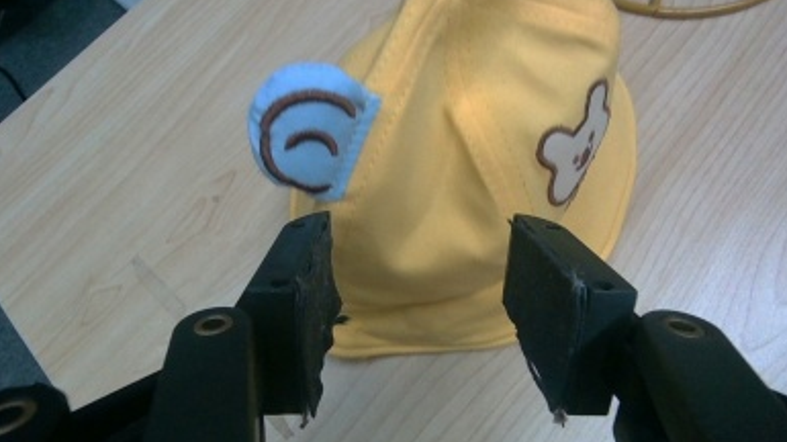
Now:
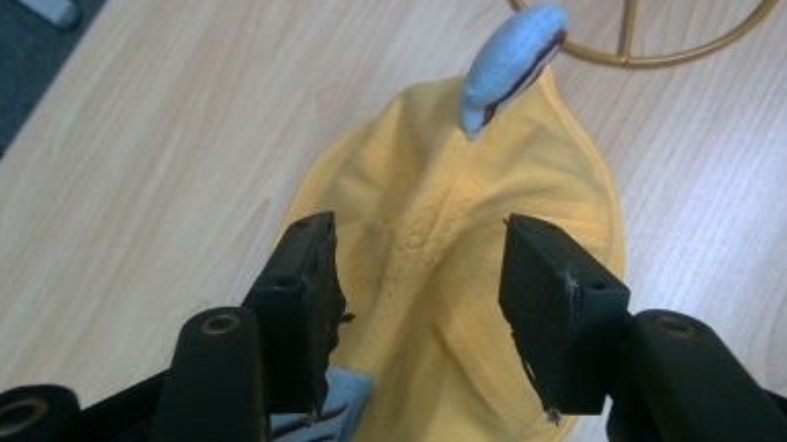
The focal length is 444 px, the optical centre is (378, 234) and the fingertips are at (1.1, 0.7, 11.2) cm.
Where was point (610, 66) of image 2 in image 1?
[640, 15]
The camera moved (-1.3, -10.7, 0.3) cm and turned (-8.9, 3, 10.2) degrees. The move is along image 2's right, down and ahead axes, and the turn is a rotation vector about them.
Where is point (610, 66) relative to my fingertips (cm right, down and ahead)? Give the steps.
Same point in image 1: (640, 15)
Lens distortion: small
Without the rotation = (640, 15) rotated by (8.9, -3, -10.2) degrees = (583, -117)
Disparity in y = -117 − 66 = -183 px
Pixels from centre = -117 − 234 = -351 px
Depth = (focal length × move down − pixels from centre × move ahead) / disparity = (444 × (-10.7) − (-351) × 0.3) / (-183) = (-4750.8 − (-105.3)) / (-183) = -4645.5 / (-183) = 25.4 cm
Right of the camera ≈ 13.4 cm
Down from the camera ≈ -9.7 cm
Offset = (right, down, depth) − fingertips = (13.4, -9.7, 25.4) − (1.1, 0.7, 11.2) = (12.3, -10.4, 14.2) cm
Between the fingers? no
